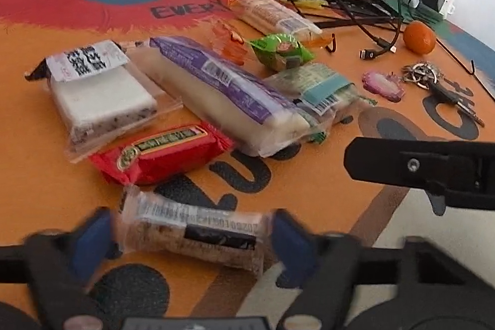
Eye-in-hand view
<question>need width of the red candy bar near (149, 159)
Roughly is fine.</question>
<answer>2 cm</answer>
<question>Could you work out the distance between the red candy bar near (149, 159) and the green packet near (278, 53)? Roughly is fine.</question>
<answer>14 cm</answer>
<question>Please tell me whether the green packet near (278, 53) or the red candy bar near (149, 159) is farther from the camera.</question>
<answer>The green packet</answer>
